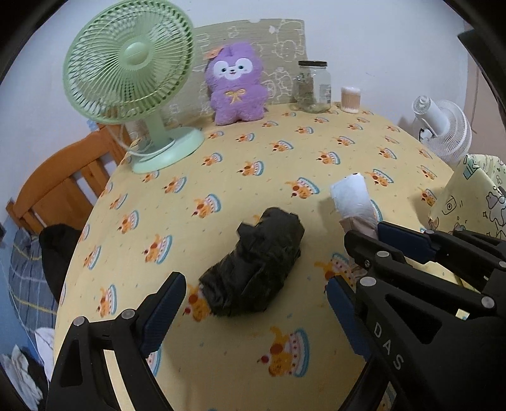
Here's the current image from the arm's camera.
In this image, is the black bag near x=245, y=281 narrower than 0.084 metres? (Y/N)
Y
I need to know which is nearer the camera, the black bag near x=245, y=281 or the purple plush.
It looks like the black bag is nearer.
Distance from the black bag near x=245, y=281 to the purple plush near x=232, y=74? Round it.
It's about 0.43 metres.
